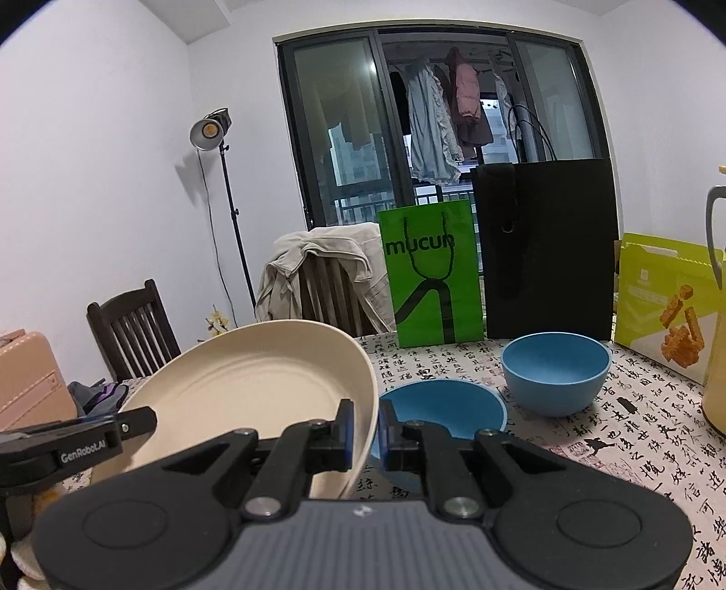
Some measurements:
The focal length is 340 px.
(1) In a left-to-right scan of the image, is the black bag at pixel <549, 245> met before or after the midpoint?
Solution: after
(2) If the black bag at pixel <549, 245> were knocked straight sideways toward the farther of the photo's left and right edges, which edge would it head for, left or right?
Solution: left
